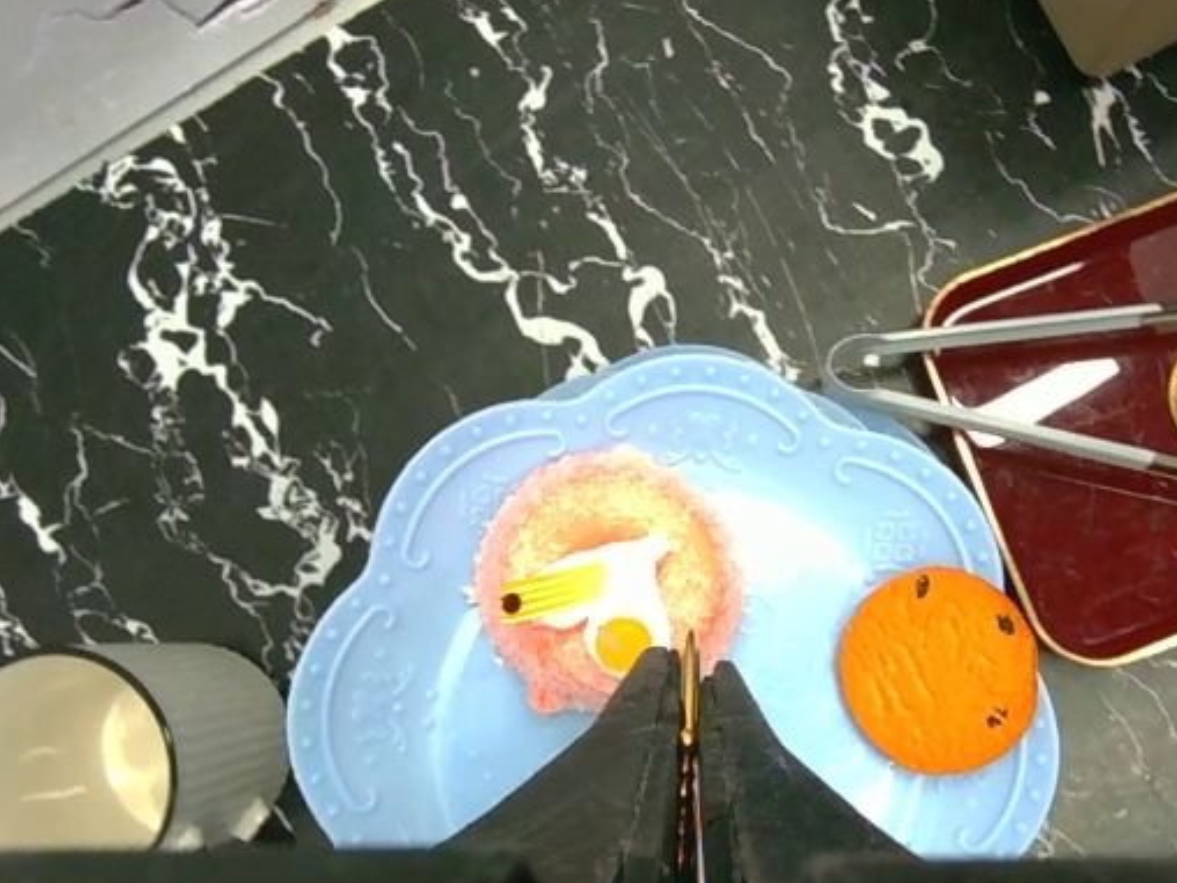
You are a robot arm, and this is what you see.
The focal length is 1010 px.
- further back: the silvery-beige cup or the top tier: The silvery-beige cup.
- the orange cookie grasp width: 0.040 meters.
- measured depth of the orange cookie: 0.207 meters.
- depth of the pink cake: 0.190 meters.
